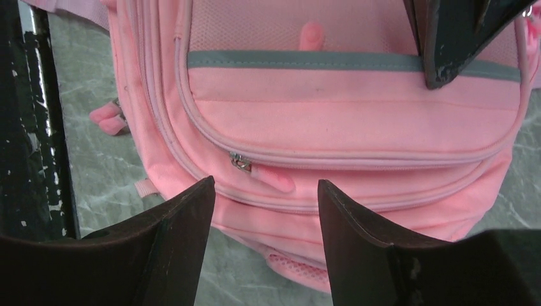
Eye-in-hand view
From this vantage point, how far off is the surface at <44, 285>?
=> approx. 4.4 cm
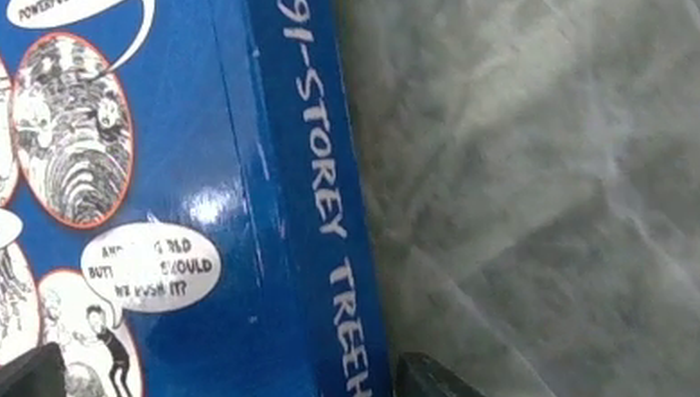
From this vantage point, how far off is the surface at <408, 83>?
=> approx. 14.6 cm
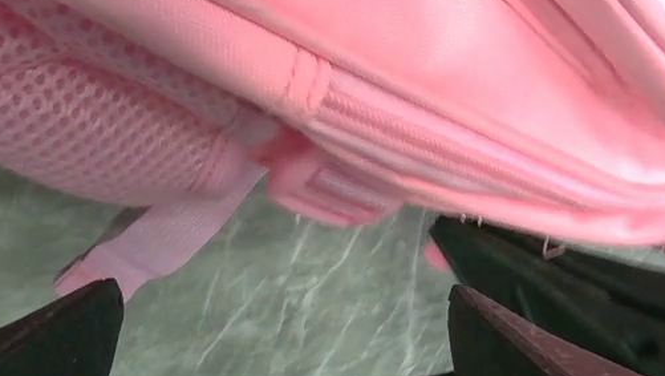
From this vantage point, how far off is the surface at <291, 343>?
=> approx. 28.3 cm
